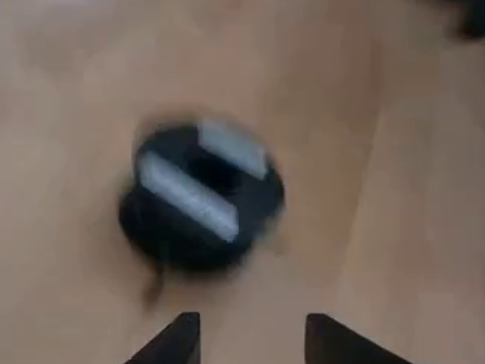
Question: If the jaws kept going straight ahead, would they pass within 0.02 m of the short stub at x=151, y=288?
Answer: no

